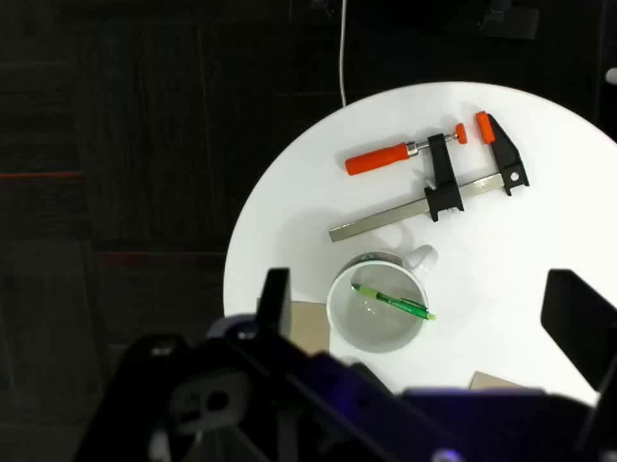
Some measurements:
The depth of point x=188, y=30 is 133.4 centimetres.
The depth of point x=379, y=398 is 8.5 centimetres.
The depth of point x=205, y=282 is 148.4 centimetres.
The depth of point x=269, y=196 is 63.3 centimetres.
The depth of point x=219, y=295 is 148.6 centimetres.
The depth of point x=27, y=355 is 166.5 centimetres.
